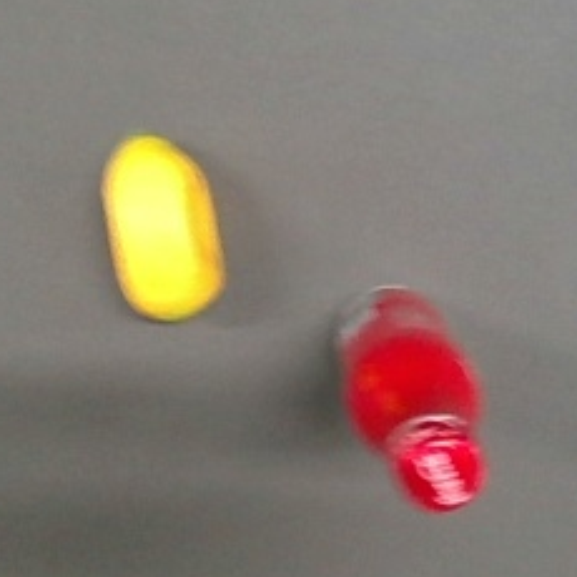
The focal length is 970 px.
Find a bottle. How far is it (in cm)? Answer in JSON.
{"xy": [412, 397], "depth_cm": 33.8}
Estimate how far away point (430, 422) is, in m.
0.316
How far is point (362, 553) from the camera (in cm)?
51.1
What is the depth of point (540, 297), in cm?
47.9
